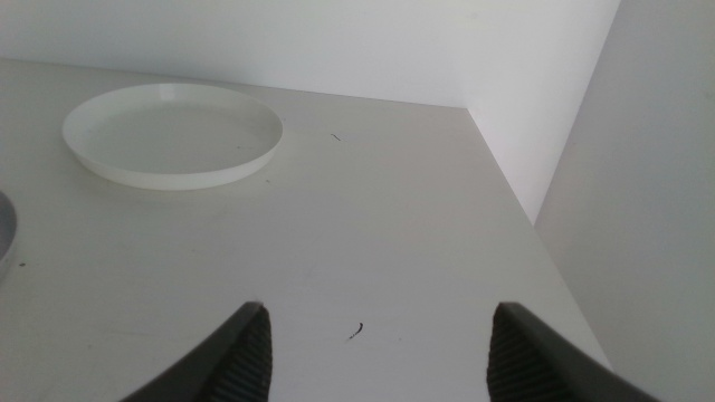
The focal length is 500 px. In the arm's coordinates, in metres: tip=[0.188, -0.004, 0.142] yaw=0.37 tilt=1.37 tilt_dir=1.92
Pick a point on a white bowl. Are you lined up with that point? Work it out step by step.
White bowl: pixel (171, 136)
Spot straight below the gripper: below the image
Offset right in the image ≈ -0.172 m
Offset up in the image ≈ 0.355 m
Image right, in the arm's axes = (cos(yaw), sin(yaw)) = (cos(0.37), sin(0.37)) = (0.932, 0.362)
Image up, in the arm's axes = (-sin(yaw), cos(yaw)) = (-0.362, 0.932)
Move = offset right × image right + offset up × image up = -0.172 × (0.932, 0.362) + 0.355 × (-0.362, 0.932) = (-0.289, 0.269) m
Target = tip + move = (0.188, -0.004) + (-0.289, 0.269) = (-0.101, 0.265) m
Length of the move = √((-0.289)² + 0.269²) = 0.395 m
Lined up (within 0.02 m)? 0.395 ≥ 0.02, so no
